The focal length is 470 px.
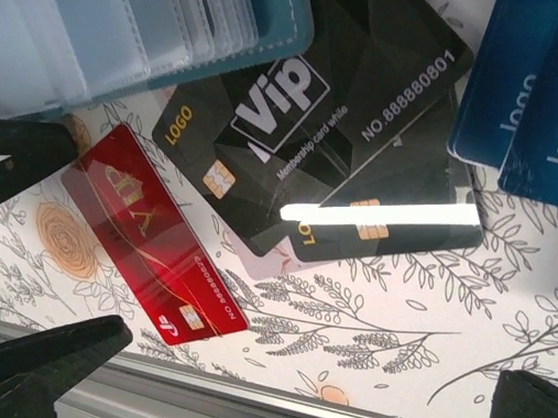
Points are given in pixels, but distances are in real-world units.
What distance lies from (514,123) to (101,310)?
193mm

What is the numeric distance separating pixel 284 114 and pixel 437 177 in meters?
0.04

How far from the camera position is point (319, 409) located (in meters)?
0.17

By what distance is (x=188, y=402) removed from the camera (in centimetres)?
21.8

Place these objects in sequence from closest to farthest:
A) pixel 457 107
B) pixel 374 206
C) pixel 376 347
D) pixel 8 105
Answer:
1. pixel 457 107
2. pixel 374 206
3. pixel 376 347
4. pixel 8 105

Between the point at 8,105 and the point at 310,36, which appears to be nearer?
the point at 310,36

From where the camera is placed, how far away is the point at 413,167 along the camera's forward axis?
4.49 inches

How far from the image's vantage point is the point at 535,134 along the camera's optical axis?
96 millimetres

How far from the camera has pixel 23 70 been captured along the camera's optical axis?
0.514 ft

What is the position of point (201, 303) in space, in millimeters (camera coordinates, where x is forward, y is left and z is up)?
(179, 30, -36)

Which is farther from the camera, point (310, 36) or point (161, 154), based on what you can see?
point (161, 154)

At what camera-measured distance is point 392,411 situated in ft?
0.51

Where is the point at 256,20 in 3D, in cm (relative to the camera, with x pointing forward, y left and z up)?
(11.3, 0.5, 4.5)

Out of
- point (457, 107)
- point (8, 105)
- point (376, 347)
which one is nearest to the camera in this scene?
point (457, 107)

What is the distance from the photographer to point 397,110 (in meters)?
0.11

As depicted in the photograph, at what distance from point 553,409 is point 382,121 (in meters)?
0.07

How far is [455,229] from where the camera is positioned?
116 millimetres

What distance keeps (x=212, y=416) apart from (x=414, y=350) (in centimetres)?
11.5

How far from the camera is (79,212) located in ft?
0.64

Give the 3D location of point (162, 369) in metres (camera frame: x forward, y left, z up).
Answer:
(0.217, 0.055, -0.075)

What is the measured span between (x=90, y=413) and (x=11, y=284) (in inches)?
3.51

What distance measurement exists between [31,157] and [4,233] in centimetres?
9.0
